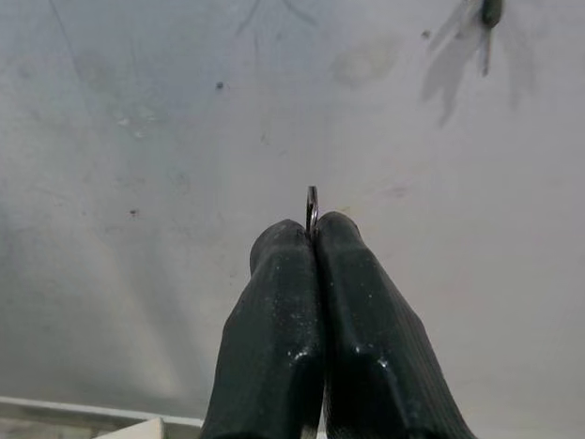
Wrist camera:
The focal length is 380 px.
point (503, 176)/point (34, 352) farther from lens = Point (34, 352)
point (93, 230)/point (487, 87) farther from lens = Point (93, 230)
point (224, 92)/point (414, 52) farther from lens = Point (224, 92)
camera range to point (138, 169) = 56.3 cm
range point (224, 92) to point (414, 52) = 23.0 cm
